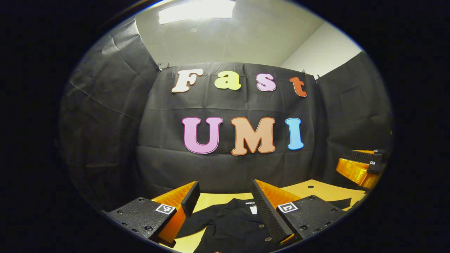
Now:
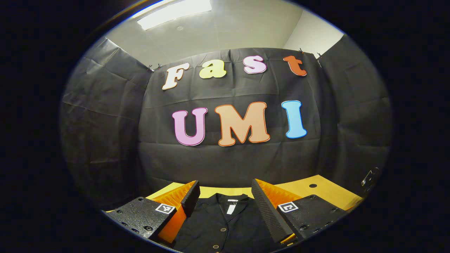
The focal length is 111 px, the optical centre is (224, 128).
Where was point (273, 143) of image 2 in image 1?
[277, 153]
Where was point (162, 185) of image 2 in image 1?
[164, 192]
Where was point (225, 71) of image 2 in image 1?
[239, 85]
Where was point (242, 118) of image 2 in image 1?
[254, 130]
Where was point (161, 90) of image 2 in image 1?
[170, 92]
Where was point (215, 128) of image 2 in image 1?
[229, 138]
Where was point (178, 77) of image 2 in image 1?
[191, 82]
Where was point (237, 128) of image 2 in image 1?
[249, 139]
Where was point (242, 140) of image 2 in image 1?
[252, 150]
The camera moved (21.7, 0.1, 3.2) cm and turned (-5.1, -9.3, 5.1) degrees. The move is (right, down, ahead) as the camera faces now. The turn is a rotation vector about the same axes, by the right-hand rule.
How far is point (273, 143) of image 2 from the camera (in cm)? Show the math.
Match in image 1: (277, 153)
Lens distortion: too large to triangulate
Depth ≈ 64.6 cm
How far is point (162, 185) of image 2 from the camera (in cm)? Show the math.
Match in image 1: (164, 192)
Lens distortion: too large to triangulate
Depth ≈ 74.5 cm
